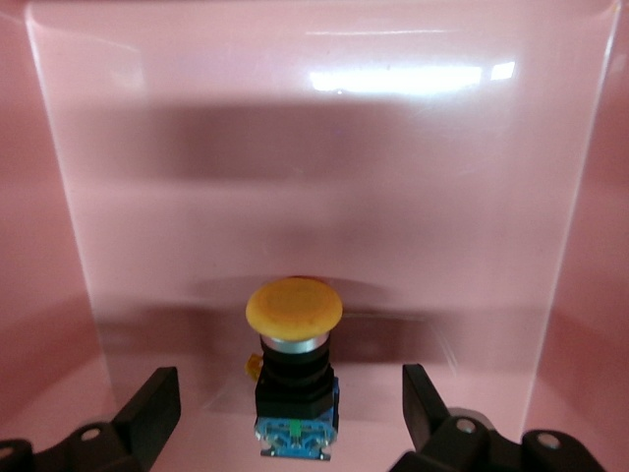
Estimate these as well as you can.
**Question:** What is the direct line distance between the spot at [76, 272] and the spot at [249, 140] in inches? Round it.
**Answer:** approximately 4 in

**Question:** Find the distance between the spot at [76, 272] and the camera. I need it in inches. Round it.
**Answer:** approximately 7 in

**Question:** What's the range from the camera to the spot at [163, 360] in inches? Round it.
**Answer:** approximately 8 in

**Question:** I need to know if the spot at [501, 297] is closer than 3 in to the camera. True or false?
**Answer:** false

**Question:** Estimate the camera's range to the spot at [249, 140]. I need it in inches. Round it.
**Answer:** approximately 6 in

